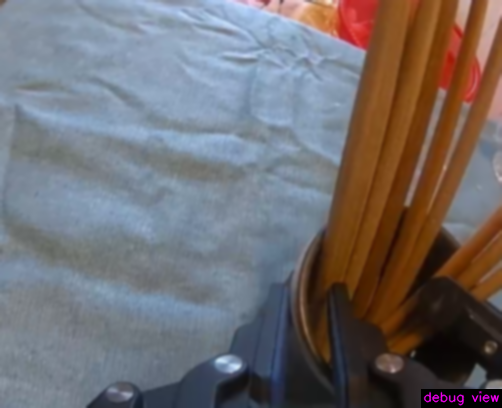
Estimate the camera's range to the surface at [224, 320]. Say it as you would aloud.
twenty centimetres

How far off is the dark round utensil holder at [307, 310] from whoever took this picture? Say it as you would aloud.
twelve centimetres

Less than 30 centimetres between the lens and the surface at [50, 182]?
yep

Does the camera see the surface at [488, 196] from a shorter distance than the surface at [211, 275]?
nope

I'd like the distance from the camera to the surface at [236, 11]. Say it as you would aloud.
thirty-four centimetres

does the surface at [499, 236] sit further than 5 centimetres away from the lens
yep

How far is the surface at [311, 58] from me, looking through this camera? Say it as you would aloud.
thirty-four centimetres

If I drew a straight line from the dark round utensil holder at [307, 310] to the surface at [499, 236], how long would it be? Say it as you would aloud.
eight centimetres

